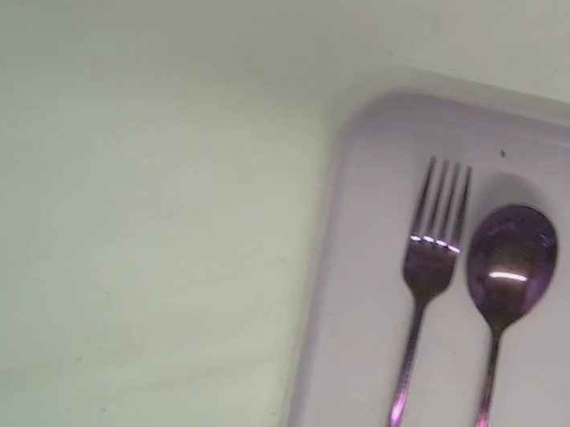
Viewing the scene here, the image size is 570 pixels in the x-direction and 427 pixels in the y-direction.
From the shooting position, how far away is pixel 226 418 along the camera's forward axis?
26.6 cm

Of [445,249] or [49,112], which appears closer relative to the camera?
[445,249]

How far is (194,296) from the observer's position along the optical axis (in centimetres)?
26.7

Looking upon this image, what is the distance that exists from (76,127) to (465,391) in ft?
0.698

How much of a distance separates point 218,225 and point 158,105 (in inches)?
2.31

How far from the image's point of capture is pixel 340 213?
24.7 centimetres

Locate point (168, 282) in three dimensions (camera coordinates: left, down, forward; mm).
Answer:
(50, 30, 269)

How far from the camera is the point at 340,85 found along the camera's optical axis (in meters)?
0.244

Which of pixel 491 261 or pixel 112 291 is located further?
pixel 112 291

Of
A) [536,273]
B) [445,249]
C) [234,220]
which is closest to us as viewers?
[536,273]

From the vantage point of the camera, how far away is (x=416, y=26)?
9.24 inches

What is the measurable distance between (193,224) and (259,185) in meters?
0.035

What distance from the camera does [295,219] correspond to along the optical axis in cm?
25.3

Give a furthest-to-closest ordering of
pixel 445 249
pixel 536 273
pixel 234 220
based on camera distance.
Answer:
pixel 234 220, pixel 445 249, pixel 536 273

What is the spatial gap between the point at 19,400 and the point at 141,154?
0.124 m

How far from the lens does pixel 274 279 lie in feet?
0.843

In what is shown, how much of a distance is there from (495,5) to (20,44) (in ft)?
0.714

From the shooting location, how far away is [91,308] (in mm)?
279

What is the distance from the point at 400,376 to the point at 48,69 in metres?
0.209

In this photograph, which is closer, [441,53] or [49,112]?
[441,53]

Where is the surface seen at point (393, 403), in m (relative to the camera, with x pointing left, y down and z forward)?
(-0.051, 0.082, 0.245)

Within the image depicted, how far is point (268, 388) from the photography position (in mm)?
261

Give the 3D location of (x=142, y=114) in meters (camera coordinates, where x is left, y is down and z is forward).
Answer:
(0.061, -0.043, 0.267)
